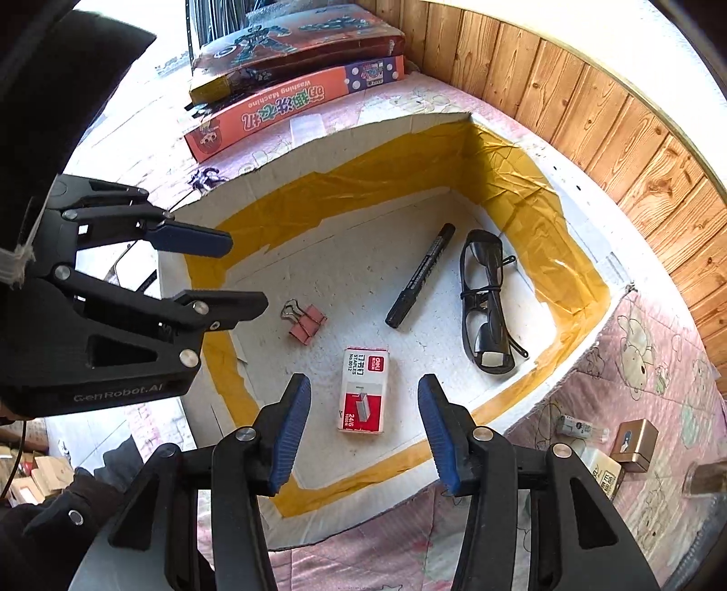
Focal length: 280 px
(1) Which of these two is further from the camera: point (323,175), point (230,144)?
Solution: Point (230,144) is farther.
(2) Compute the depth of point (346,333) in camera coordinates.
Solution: 252 mm or so.
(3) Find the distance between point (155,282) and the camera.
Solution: 275 mm from the camera.
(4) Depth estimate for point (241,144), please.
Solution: It's roughly 373 mm from the lens.
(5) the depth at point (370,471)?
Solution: 184 mm from the camera.
